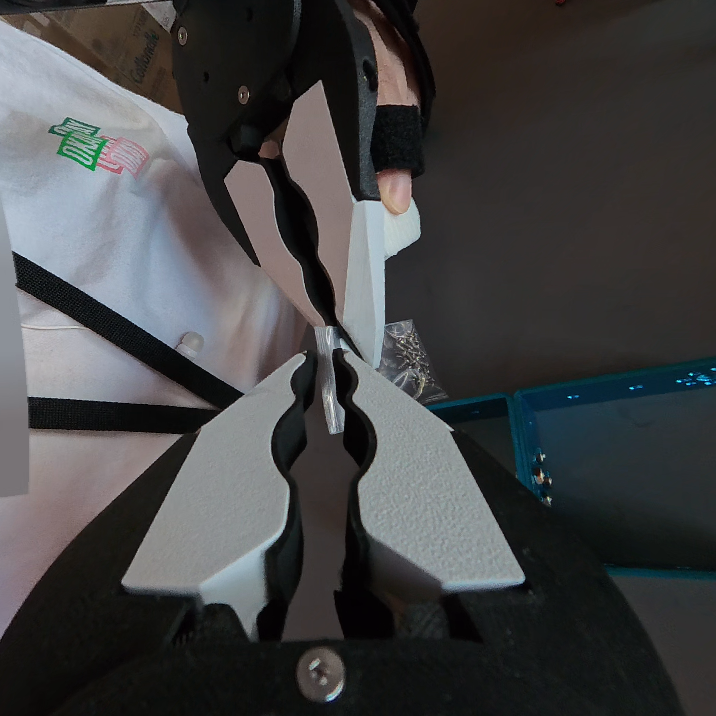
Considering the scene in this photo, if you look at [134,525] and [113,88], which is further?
[113,88]

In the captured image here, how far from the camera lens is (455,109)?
0.774 feet

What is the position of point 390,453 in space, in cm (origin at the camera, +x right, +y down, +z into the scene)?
(0.7, 2.2, 8.9)

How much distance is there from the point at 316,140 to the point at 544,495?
14.9 cm

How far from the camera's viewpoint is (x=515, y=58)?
8.83 inches

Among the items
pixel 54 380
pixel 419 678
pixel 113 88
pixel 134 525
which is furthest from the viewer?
pixel 113 88

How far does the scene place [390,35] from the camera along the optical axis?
0.192 meters

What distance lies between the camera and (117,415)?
0.207 metres

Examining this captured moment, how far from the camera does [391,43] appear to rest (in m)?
0.189

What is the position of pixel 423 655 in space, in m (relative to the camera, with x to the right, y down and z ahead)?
(0.008, 0.038, 0.050)

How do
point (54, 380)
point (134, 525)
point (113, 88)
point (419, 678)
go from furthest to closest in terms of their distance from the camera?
point (113, 88)
point (54, 380)
point (134, 525)
point (419, 678)

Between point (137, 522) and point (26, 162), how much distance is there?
0.797 ft

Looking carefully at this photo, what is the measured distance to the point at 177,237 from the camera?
10.22 inches

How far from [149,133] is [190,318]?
5.08 inches

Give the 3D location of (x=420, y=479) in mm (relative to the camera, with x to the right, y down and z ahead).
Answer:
(12, 25, 83)

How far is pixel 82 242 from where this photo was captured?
220 millimetres

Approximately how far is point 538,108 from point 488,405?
0.148 meters

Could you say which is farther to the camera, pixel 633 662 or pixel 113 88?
pixel 113 88

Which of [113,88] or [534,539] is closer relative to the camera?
[534,539]

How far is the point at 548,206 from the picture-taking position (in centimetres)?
18.7

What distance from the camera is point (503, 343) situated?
17.7cm

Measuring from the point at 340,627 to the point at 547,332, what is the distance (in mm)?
152

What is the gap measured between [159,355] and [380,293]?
0.139 meters
